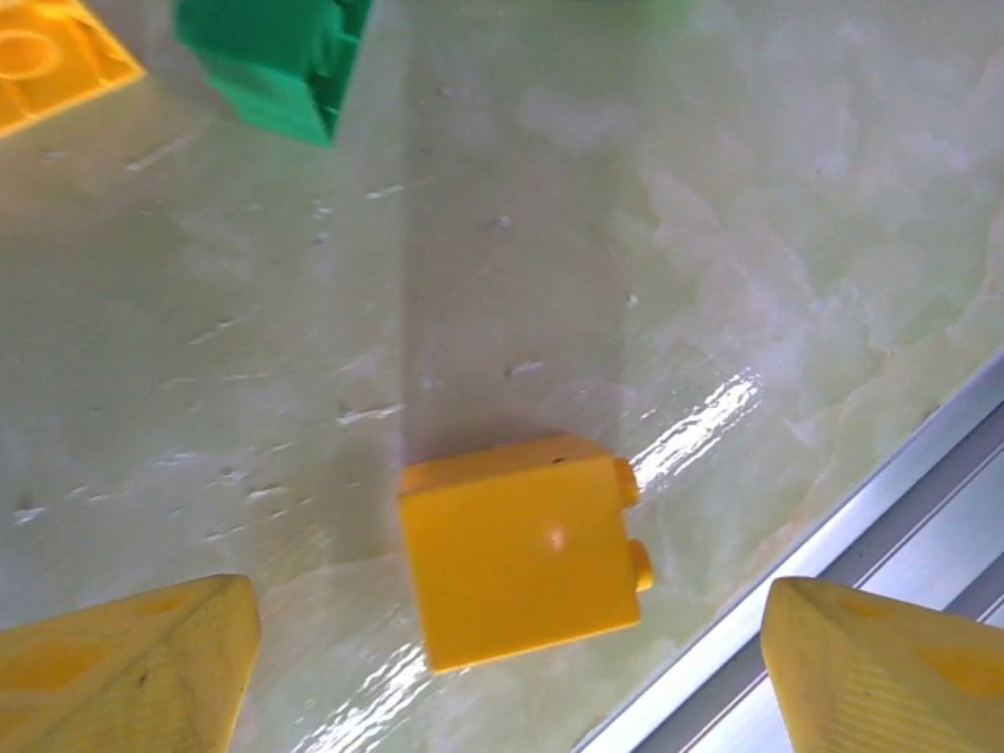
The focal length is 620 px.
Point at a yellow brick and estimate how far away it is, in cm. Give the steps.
Location: (518, 549)
Edges: (411, 571), (625, 529)
Apparent span = √((625 − 411)² + (571 − 529)²) = 218 px
True span ≈ 3.8 cm
Depth = focal length × true span ÷ apparent span = 620 × 3.8 ÷ 218 = 10.8 cm
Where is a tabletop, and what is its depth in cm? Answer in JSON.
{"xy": [706, 236], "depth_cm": 14.3}
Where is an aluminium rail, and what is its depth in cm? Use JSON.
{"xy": [879, 534], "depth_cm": 14.9}
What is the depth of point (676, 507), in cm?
14.3
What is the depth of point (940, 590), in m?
0.150
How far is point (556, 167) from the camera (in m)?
0.139
